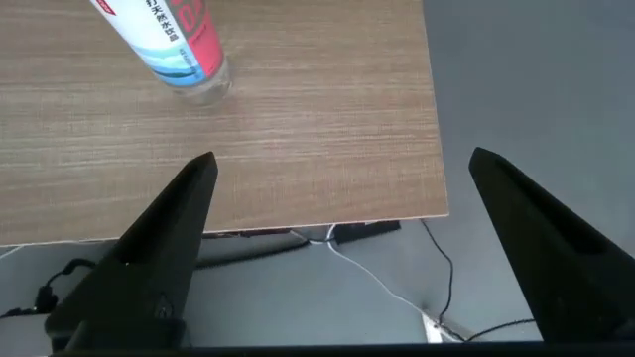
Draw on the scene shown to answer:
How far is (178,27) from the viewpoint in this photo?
19.0 cm

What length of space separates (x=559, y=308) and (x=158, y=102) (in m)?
0.313

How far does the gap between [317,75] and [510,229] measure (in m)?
0.250

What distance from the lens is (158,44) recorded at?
194 mm

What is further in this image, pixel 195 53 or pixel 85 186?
pixel 85 186

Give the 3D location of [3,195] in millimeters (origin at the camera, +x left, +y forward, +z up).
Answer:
(264, 269, -15)

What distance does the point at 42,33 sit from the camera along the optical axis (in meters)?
0.291

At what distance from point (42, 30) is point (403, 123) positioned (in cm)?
34.4

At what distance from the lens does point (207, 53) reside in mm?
230

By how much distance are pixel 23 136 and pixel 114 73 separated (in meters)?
0.092

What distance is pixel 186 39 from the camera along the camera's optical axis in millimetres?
202

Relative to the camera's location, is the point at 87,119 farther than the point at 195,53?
Yes

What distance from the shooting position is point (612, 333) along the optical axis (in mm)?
65

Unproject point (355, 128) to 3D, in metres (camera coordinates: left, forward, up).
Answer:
(-0.036, 0.309, 0.047)

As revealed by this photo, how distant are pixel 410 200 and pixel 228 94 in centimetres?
19.5

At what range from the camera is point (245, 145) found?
0.971 ft

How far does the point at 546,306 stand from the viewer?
0.275 ft

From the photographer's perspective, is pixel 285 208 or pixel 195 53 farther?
pixel 285 208

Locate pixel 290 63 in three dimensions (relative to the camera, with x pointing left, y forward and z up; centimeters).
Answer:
(2.6, 31.2, 10.9)

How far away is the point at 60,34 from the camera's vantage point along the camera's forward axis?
11.52 inches

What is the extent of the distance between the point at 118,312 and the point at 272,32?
0.991 feet
